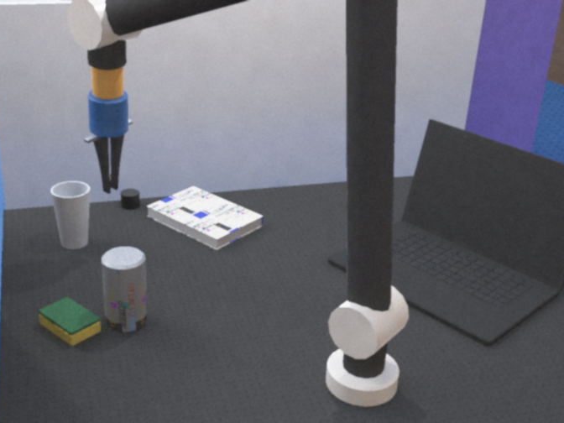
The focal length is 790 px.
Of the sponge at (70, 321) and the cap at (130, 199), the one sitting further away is the cap.
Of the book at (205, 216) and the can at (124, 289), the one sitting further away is the book.
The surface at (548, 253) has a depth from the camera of 140cm.
